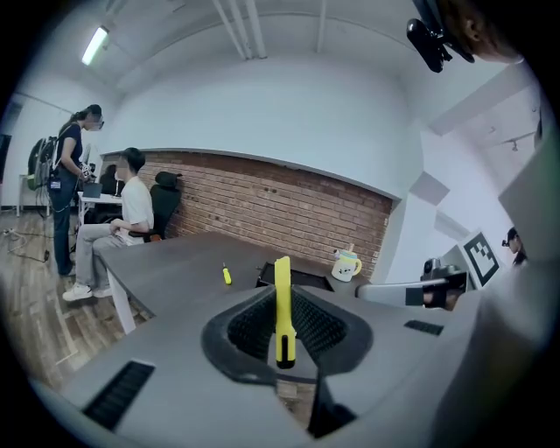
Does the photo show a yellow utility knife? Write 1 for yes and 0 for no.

1

